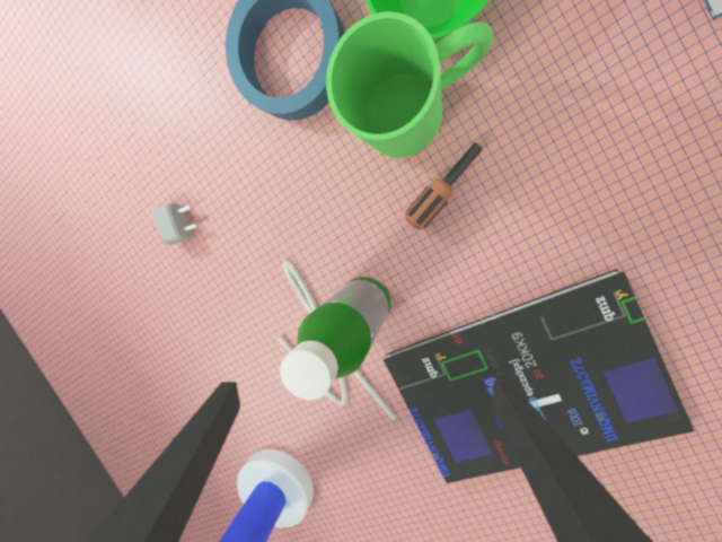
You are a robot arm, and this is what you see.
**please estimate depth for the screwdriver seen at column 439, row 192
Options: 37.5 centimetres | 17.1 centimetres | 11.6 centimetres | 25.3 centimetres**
25.3 centimetres

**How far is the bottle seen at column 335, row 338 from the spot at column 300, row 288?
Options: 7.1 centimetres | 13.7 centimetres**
13.7 centimetres

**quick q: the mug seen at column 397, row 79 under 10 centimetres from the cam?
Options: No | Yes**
No

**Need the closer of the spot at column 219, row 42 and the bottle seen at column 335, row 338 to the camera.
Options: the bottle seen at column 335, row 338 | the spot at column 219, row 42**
the bottle seen at column 335, row 338

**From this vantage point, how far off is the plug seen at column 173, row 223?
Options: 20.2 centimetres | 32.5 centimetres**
32.5 centimetres

